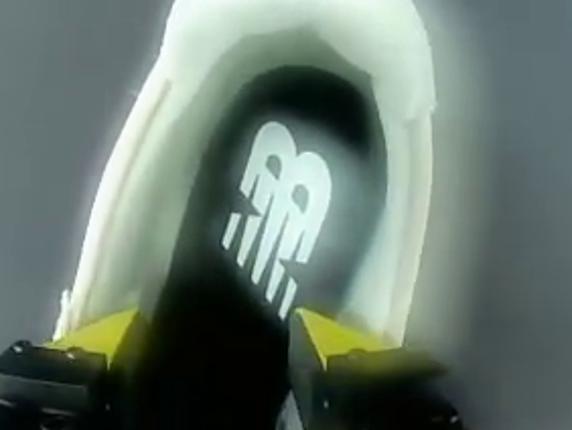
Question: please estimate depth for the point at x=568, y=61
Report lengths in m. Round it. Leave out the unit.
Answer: 0.17

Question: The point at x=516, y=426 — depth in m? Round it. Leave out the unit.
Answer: 0.21

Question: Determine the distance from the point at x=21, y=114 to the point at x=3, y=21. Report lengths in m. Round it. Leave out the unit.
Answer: 0.05

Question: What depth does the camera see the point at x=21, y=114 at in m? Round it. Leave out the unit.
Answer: 0.16

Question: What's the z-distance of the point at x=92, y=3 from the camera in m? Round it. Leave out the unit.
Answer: 0.16

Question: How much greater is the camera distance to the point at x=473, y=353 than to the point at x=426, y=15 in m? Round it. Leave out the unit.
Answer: 0.03

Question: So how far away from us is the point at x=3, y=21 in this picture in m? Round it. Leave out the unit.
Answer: 0.15

